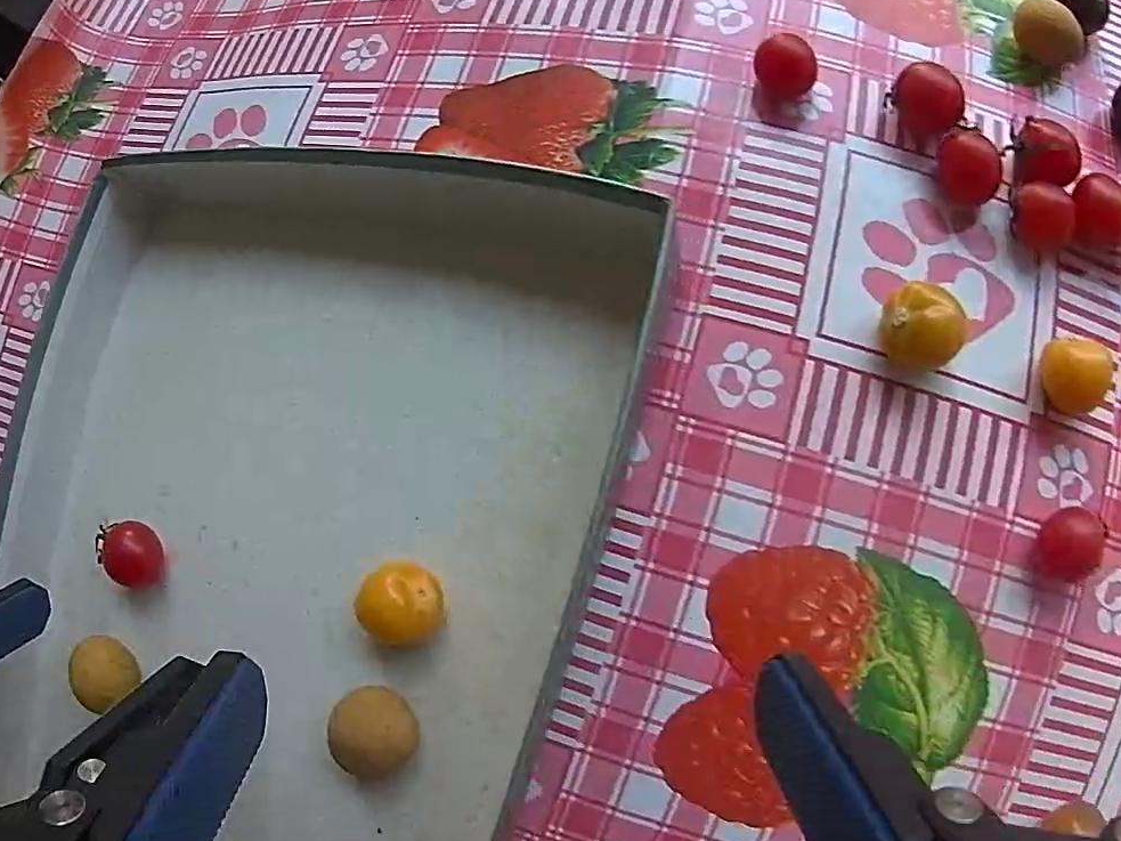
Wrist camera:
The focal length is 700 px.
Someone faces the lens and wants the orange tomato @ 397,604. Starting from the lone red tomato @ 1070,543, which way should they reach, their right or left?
right
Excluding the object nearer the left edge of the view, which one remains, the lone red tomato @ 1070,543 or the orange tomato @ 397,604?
the lone red tomato
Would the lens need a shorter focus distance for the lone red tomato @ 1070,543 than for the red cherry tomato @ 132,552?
yes
